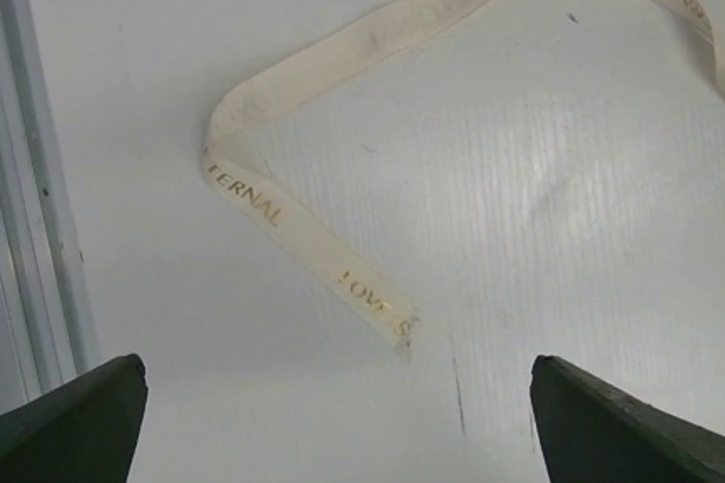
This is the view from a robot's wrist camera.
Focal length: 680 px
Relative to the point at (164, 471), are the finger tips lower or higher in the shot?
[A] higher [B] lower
[A]
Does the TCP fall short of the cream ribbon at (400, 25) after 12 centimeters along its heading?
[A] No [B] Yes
[B]
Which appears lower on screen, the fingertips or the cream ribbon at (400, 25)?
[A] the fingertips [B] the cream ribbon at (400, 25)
[A]
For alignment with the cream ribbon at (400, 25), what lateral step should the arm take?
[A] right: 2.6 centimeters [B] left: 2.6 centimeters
[A]
